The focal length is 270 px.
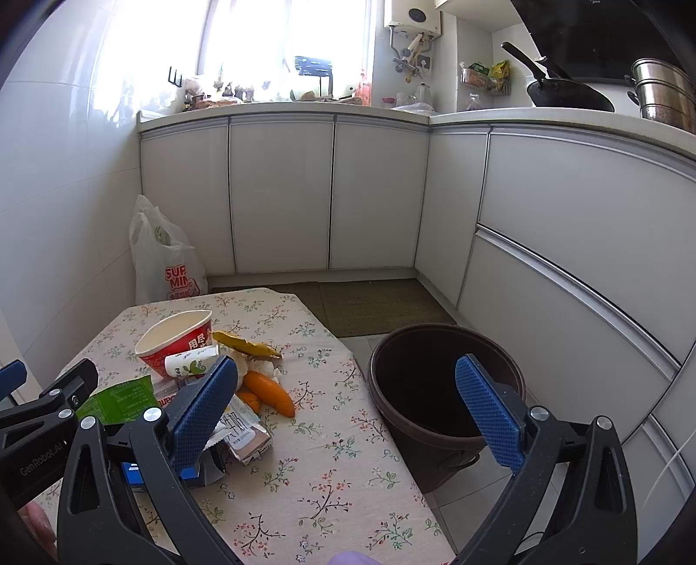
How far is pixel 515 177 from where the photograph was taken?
0.585 metres

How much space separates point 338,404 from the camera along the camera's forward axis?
0.357 metres

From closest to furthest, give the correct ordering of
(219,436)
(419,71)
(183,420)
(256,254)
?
(183,420) < (219,436) < (256,254) < (419,71)

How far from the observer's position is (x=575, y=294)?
43.5cm

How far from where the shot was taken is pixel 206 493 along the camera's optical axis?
20.4 centimetres

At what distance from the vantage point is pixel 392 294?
1.191 m

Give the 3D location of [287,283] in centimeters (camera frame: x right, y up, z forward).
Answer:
(-27.5, 0.3, 120.0)

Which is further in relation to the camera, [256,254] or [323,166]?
[256,254]

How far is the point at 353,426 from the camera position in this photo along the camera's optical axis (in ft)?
1.061

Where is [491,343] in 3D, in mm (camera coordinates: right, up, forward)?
(266, -112, 441)

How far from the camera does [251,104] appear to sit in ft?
2.602

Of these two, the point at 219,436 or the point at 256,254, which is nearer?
the point at 219,436

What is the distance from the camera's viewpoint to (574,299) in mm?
436

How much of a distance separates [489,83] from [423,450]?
5.460 feet

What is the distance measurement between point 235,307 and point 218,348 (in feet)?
0.870

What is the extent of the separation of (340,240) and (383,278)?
0.974 ft

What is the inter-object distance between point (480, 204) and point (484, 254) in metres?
0.162
